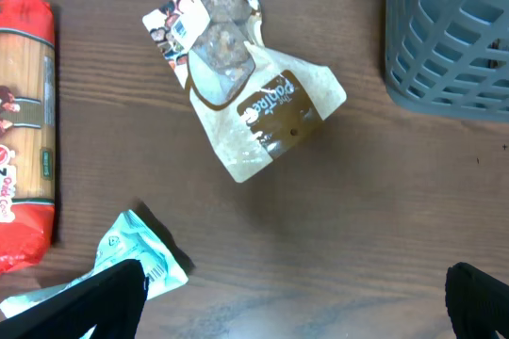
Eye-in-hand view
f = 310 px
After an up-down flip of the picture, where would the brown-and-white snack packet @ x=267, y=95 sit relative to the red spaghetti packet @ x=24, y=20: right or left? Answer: right
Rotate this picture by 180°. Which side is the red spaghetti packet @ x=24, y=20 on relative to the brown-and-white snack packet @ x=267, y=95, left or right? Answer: right
